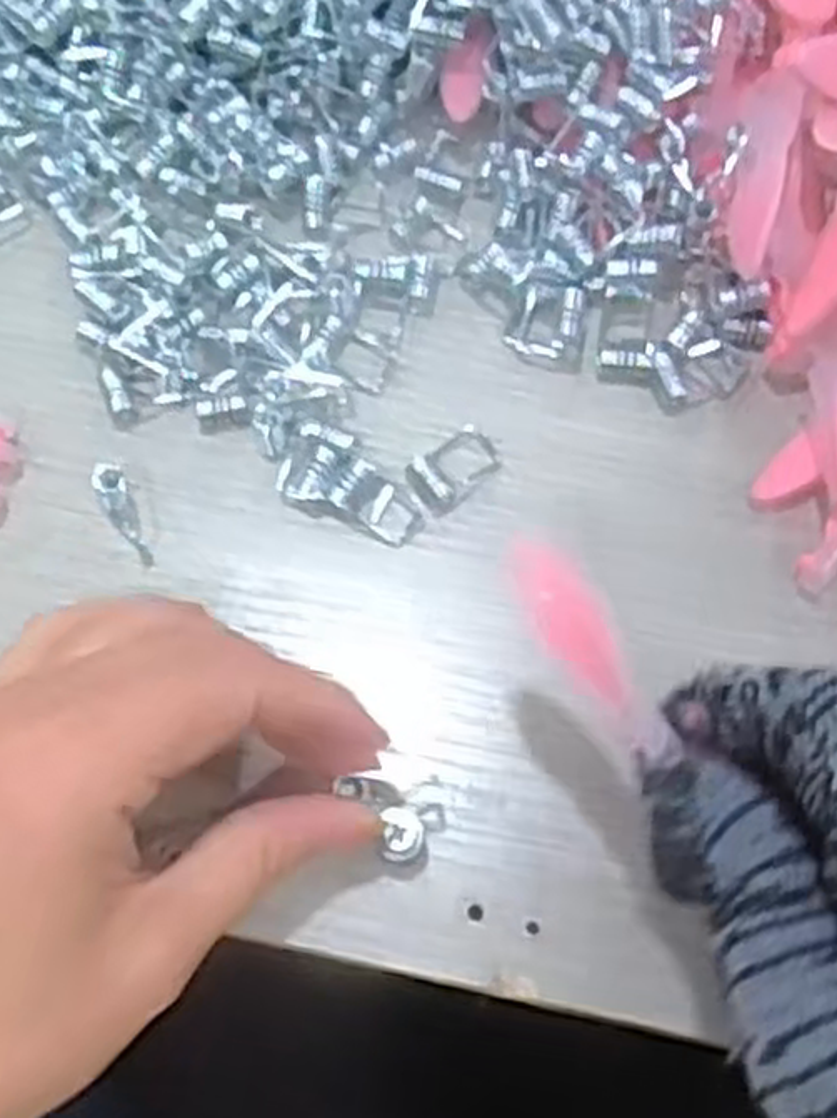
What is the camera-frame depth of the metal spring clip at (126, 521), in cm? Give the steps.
Edges: (99, 463), (151, 566)
Actual span across the view ≈ 2.9 cm
Apparent span = sqrt((151 - 99)^2 + (566 - 463)^2) = 115 px
Focal length ≈ 1240 px
Distance = focal length * actual span / apparent span = 1240 * 2.9 / 115 = 31.3 cm
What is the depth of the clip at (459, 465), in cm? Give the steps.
Edges: (417, 497), (488, 437)
Actual span across the view ≈ 2.4 cm
Apparent span = sqrt((488 - 417)^2 + (497 - 437)^2) = 93 px
Distance = focal length * actual span / apparent span = 1240 * 2.4 / 93 = 32.0 cm
